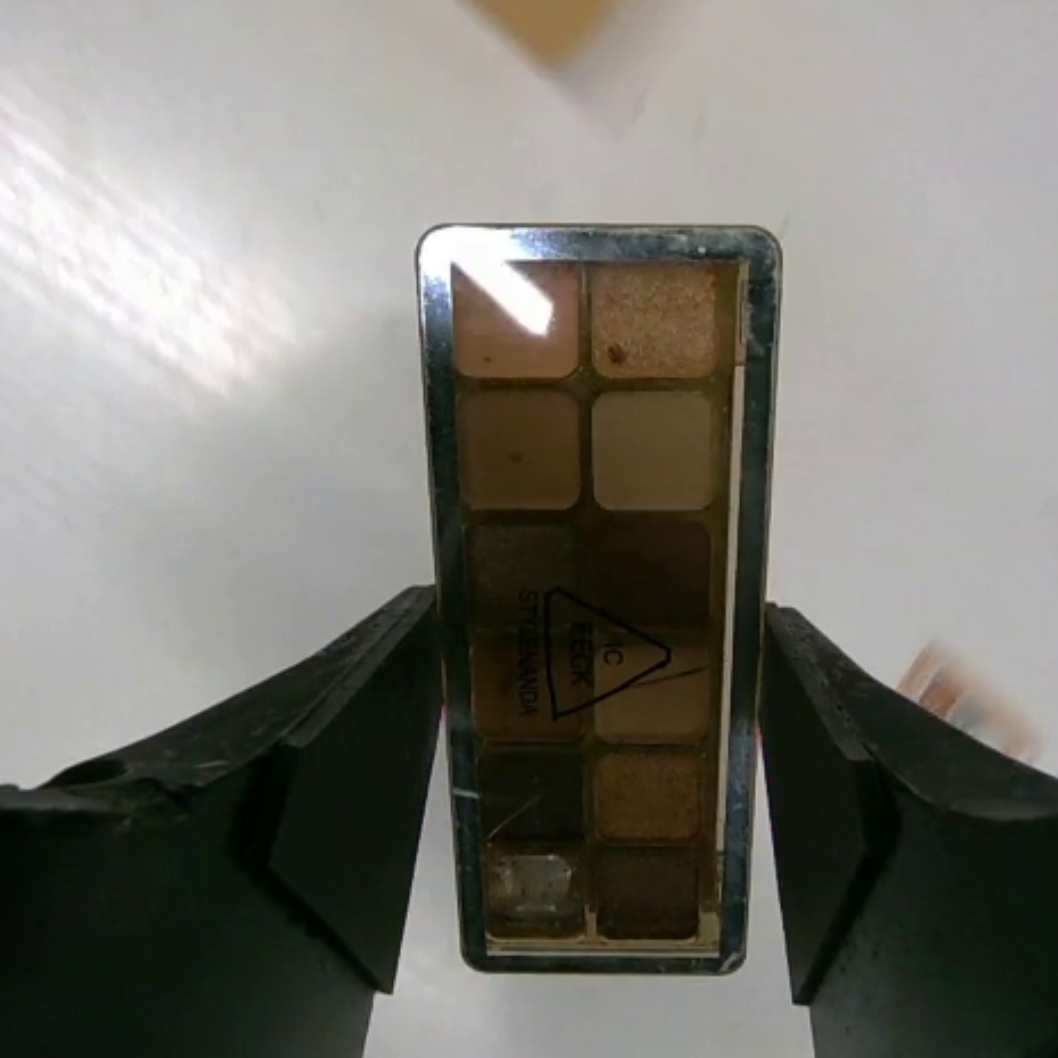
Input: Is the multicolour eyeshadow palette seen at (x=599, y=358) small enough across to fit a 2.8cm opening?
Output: no
